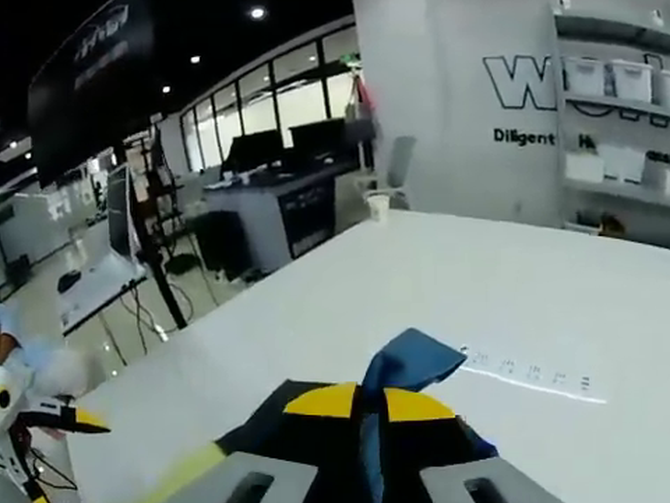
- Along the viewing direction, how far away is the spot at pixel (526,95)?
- about 1.74 m
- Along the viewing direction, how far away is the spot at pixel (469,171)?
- about 2.33 m
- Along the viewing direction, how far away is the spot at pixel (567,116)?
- about 1.58 m
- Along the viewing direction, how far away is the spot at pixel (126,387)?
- about 0.41 m
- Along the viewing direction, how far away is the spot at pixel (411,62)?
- about 2.02 m
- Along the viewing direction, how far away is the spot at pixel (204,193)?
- about 2.78 m
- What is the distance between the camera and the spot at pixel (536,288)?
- about 0.49 m
